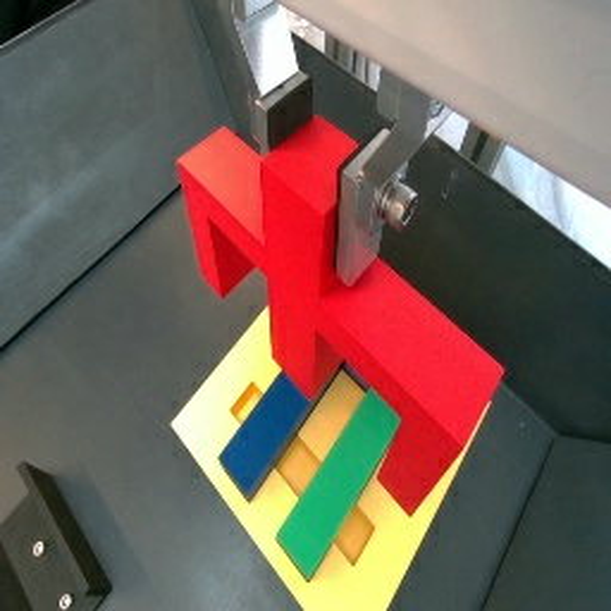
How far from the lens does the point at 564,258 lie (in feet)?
1.111

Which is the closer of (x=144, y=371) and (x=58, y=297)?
(x=144, y=371)

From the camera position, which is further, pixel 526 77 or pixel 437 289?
pixel 437 289

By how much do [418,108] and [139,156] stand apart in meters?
0.505

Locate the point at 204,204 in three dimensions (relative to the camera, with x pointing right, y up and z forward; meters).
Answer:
(-0.047, 0.038, 0.186)

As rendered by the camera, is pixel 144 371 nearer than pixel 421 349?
No

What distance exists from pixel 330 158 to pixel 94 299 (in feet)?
1.466

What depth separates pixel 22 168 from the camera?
0.453m

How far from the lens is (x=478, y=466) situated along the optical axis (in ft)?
1.334

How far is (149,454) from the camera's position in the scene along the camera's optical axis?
0.410 metres

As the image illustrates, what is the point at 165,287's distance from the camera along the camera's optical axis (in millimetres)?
490

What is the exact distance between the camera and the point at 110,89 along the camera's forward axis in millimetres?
499

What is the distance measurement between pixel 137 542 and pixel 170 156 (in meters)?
0.383

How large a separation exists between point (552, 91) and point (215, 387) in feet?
1.176

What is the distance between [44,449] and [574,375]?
0.569 m

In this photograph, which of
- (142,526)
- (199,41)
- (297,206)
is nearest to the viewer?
(297,206)

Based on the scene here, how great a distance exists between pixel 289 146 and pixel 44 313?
471 mm

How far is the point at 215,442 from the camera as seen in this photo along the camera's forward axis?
361 mm

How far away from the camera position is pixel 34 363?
449 millimetres

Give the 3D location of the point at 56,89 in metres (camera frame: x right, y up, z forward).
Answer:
(-0.308, 0.206, 0.468)

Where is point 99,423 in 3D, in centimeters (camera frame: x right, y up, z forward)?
(-22.8, -10.2, 42.2)

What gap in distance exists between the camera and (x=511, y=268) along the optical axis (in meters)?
0.380

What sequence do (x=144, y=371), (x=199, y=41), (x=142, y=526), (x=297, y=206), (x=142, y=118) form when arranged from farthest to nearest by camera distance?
1. (x=199, y=41)
2. (x=142, y=118)
3. (x=144, y=371)
4. (x=142, y=526)
5. (x=297, y=206)
